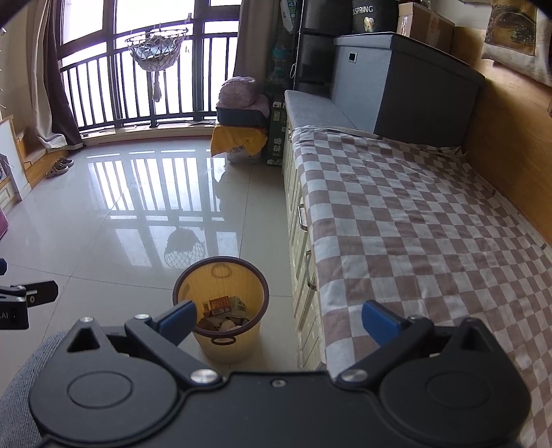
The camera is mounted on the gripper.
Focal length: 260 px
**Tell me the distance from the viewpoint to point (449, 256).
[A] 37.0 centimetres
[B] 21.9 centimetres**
A

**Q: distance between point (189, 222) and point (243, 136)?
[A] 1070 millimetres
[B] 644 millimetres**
B

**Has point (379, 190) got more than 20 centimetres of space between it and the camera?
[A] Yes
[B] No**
A

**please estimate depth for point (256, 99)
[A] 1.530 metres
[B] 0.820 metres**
A

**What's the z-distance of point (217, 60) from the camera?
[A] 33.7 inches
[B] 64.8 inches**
B

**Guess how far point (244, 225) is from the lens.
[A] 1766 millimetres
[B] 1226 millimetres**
B

